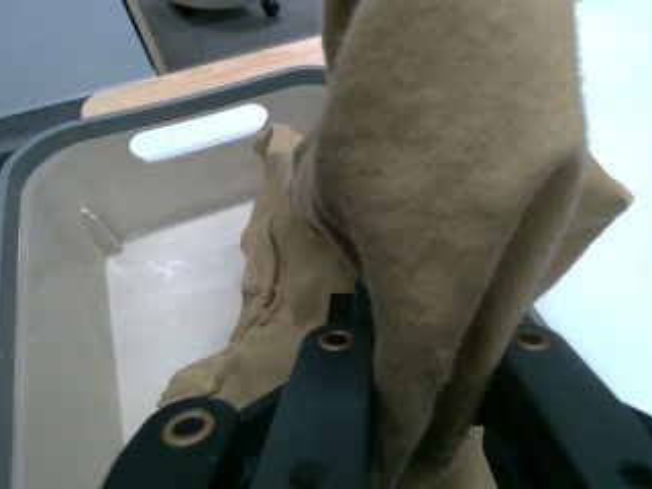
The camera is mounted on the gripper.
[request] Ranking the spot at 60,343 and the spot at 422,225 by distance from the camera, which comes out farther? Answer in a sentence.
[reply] I'd go with the spot at 60,343.
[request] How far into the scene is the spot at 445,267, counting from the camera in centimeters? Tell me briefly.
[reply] Estimated at 6.1 cm.
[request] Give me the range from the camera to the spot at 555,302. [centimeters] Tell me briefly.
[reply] 26.2 cm from the camera.
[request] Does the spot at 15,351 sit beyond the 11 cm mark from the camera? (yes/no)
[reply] yes
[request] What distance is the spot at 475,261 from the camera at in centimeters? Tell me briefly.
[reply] About 6.0 cm.
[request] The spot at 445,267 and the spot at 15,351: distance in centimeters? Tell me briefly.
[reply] Looks like 18.9 cm.
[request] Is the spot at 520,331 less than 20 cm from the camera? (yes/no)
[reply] yes
